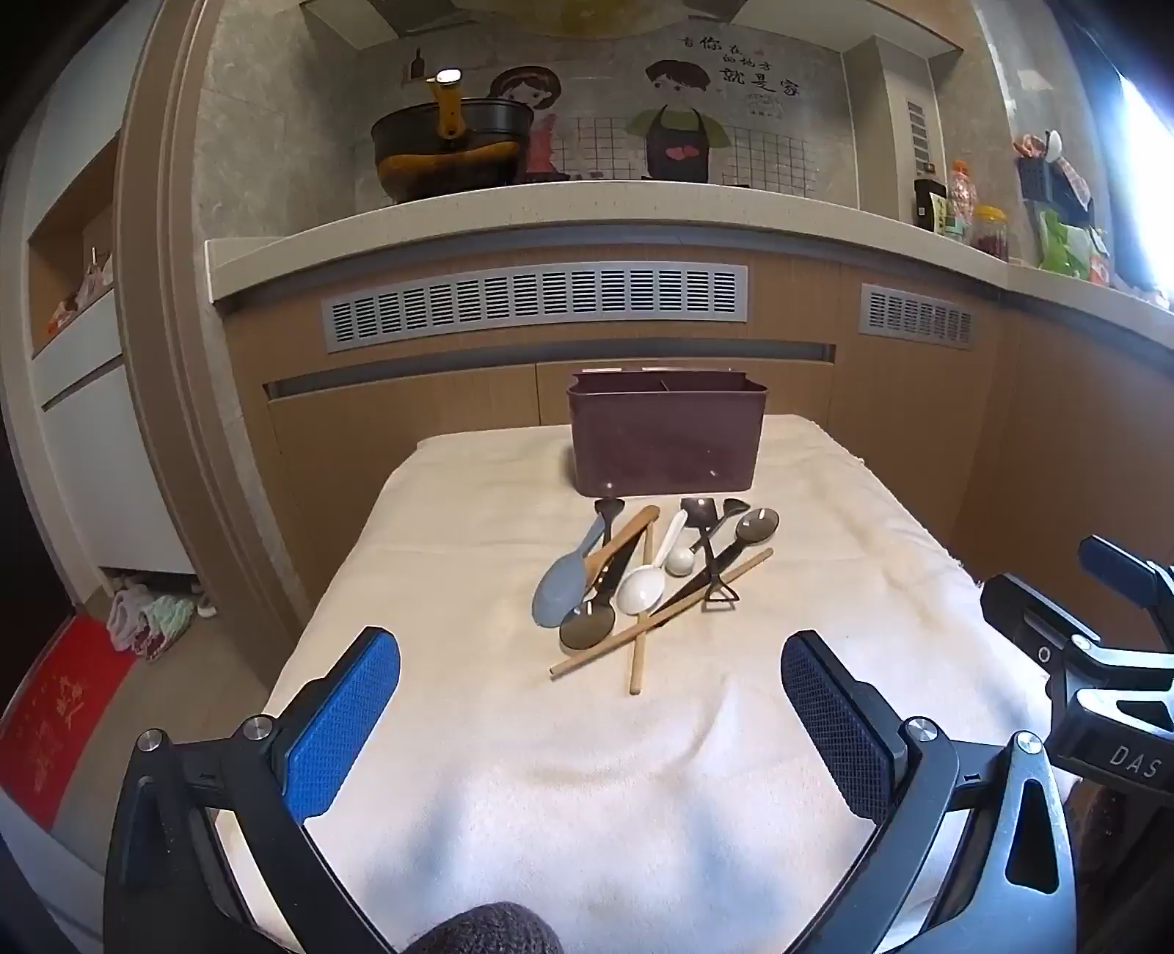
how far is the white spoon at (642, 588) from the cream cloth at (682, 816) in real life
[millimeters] ~160 millimeters
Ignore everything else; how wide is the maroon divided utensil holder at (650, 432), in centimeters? Just about 17.9 centimeters.
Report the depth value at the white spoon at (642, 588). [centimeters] Maybe 30.4 centimeters.
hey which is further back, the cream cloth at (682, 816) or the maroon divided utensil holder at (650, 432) The maroon divided utensil holder sits farther back.
